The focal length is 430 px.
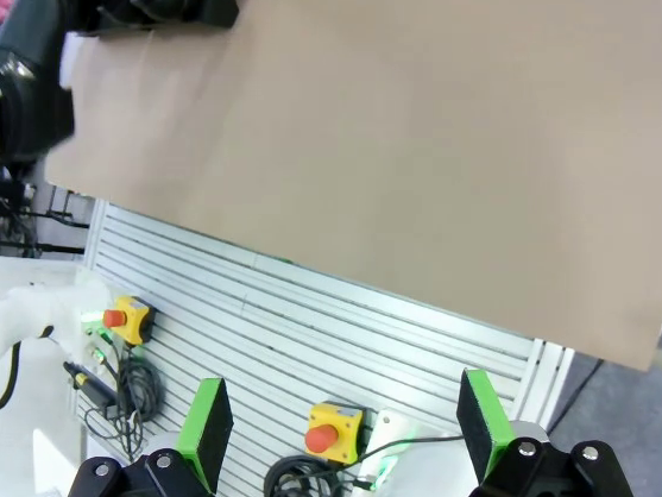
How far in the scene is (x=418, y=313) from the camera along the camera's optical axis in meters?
0.615

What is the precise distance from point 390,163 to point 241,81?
278 millimetres

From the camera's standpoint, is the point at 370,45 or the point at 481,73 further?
the point at 370,45

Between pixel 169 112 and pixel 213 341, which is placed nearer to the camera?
pixel 169 112

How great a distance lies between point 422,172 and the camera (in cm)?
48.8

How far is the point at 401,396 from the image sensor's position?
0.616 metres

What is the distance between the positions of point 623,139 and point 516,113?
128 mm

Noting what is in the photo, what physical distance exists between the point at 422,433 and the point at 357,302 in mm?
224

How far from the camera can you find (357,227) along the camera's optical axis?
51.9 cm

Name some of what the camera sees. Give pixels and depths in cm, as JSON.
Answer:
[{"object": "worktop", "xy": [433, 145], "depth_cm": 48.5}]

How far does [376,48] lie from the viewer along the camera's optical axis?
0.523m

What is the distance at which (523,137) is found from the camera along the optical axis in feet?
1.442

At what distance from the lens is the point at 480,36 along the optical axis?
0.463 m

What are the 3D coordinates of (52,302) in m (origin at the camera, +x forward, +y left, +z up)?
(0.767, 0.581, -0.109)

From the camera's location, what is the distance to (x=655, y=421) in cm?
97.8

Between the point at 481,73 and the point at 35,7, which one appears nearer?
the point at 35,7

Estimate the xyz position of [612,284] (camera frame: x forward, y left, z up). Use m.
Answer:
(0.389, -0.298, -0.037)

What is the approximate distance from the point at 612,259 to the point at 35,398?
1.568m
